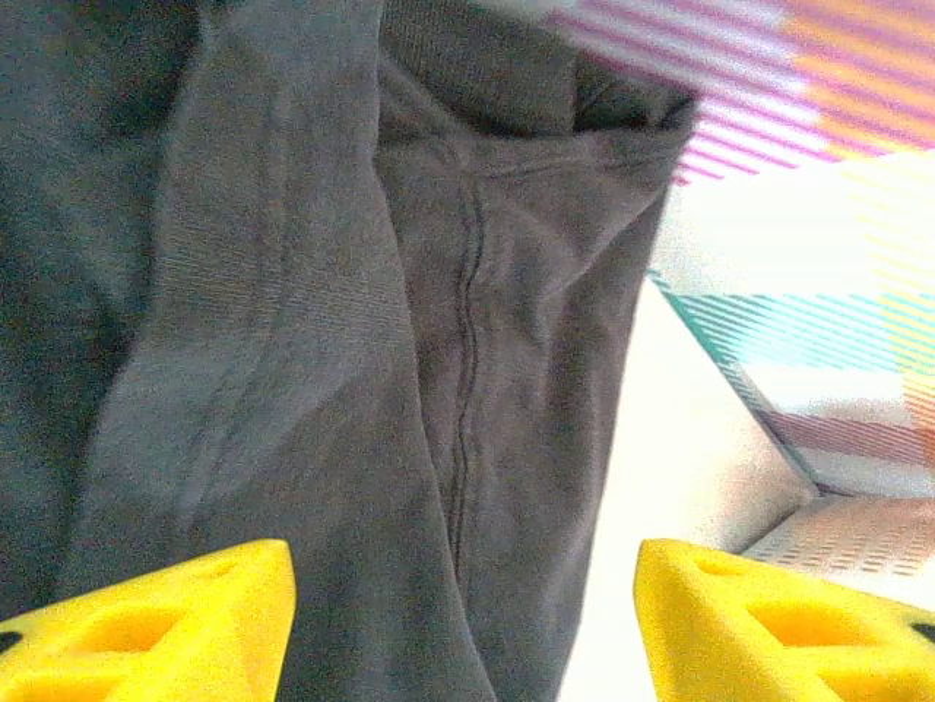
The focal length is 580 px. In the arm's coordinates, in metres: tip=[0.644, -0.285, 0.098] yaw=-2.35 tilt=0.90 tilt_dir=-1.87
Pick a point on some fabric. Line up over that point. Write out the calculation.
Fabric: at (424, 388)
Spot straight below the gripper: (256, 486)
Offset right in the image ≈ 0.047 m
Offset up in the image ≈ 0.019 m
Image right, in the arm's axes = (cos(yaw), sin(yaw)) = (cos(-2.35), sin(-2.35)) = (-0.703, -0.711)
Image up, in the arm's axes = (-sin(yaw), cos(yaw)) = (0.711, -0.703)
Move = offset right × image right + offset up × image up = 0.047 × (-0.703, -0.711) + 0.019 × (0.711, -0.703) = (-0.020, -0.047) m
Target = tip + move = (0.644, -0.285) + (-0.020, -0.047) = (0.624, -0.332) m
Length of the move = √((-0.020)² + (-0.047)²) = 0.051 m
Lined up before moving (within 0.02 m)? 0.051 ≥ 0.02, so no
